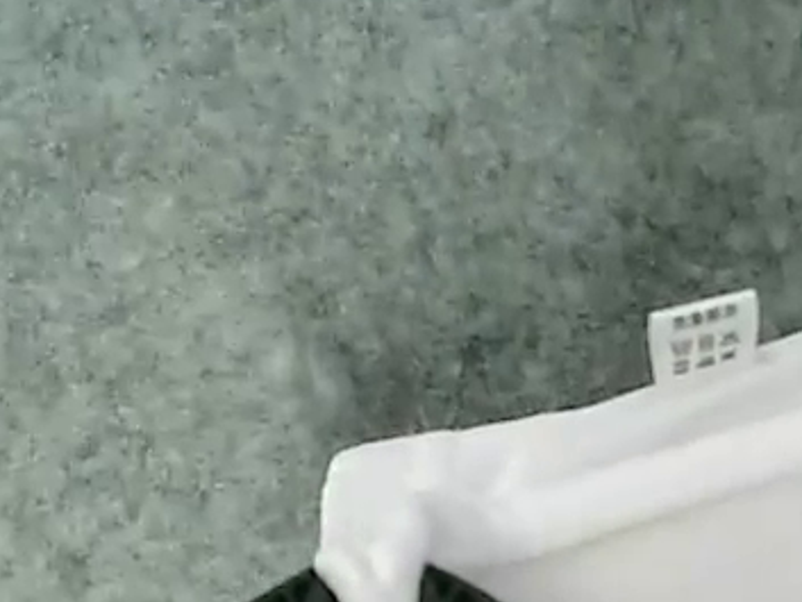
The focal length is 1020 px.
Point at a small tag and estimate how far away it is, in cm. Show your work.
Position in the image: (703, 335)
Edges: (651, 352), (757, 327)
Apparent size = sqrt((757 - 651)^2 + (352 - 327)^2) = 109 px
True size ≈ 1.5 cm
Distance = focal length * true size / apparent size = 1020 * 1.5 / 109 = 14.0 cm
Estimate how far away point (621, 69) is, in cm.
15.2
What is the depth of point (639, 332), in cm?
14.9
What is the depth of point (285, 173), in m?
0.159
